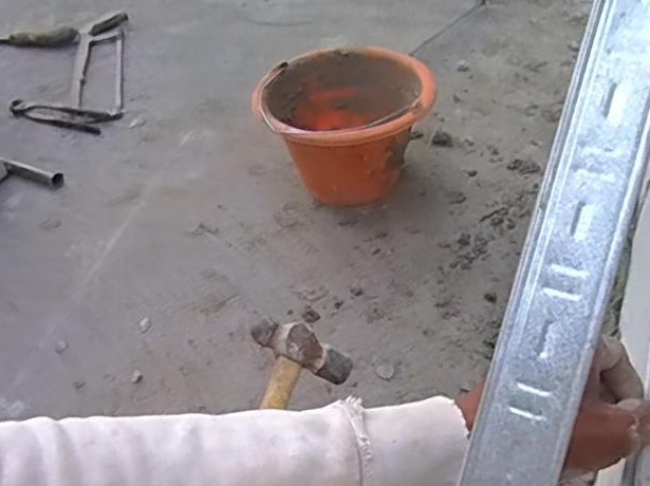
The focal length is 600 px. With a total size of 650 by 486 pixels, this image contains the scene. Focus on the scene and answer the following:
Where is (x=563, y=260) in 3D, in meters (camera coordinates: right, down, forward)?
(0.092, 0.007, 0.230)

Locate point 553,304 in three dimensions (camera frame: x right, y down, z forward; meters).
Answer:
(0.088, 0.024, 0.229)

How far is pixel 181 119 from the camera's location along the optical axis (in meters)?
1.15

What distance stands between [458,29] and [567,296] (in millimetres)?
1215

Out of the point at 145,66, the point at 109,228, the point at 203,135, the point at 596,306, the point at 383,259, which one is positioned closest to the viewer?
the point at 596,306

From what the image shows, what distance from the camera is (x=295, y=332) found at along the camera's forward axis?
1.722 feet

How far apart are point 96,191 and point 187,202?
16.5cm

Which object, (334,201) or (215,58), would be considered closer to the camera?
(334,201)

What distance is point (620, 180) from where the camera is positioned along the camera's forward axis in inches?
8.90

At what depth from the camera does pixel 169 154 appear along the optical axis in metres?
1.05

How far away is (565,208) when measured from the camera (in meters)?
0.23

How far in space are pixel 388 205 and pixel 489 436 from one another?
0.71 metres

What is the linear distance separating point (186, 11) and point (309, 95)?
72.4 cm

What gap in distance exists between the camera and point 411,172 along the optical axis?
0.97 m

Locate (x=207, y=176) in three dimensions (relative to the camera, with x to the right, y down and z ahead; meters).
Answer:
(-0.194, -0.110, 1.001)

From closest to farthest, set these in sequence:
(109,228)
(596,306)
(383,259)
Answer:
(596,306) < (383,259) < (109,228)

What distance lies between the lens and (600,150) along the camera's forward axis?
0.23 m

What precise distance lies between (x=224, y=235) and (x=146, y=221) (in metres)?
0.13

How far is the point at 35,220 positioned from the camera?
0.96m

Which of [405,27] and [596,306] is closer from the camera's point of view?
[596,306]

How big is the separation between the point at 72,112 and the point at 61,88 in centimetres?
17.3

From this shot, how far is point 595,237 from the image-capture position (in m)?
0.23

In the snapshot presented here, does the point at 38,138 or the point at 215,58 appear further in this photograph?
the point at 215,58
